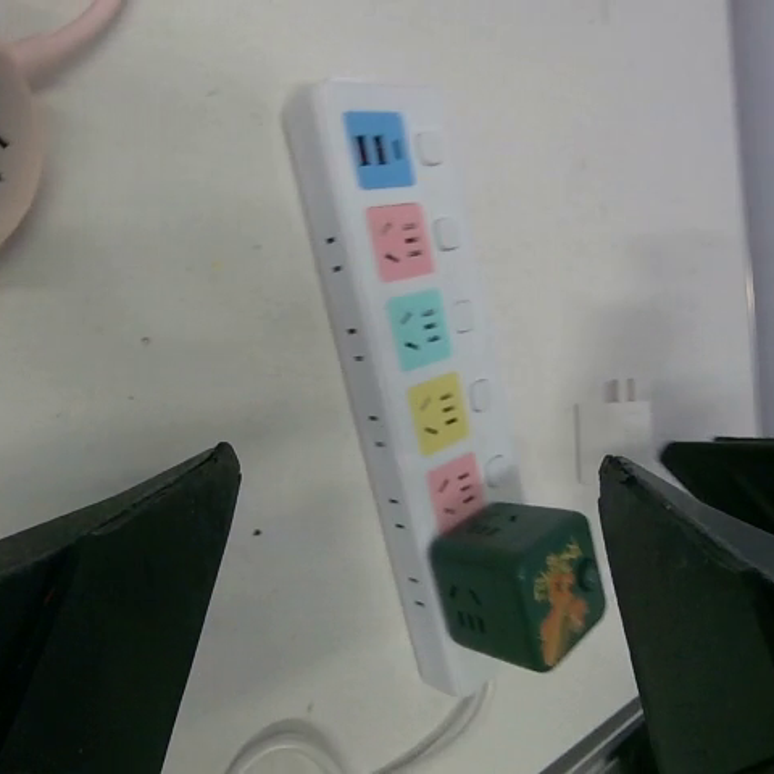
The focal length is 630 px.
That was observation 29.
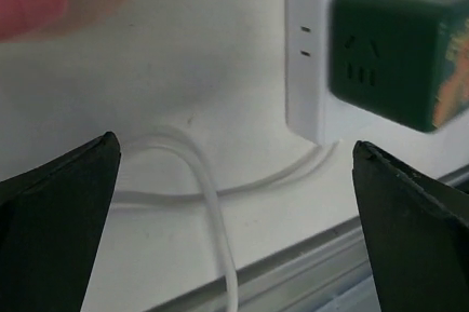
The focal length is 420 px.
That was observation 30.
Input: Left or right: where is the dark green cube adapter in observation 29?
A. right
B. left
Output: A
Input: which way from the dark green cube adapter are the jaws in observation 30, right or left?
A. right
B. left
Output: B
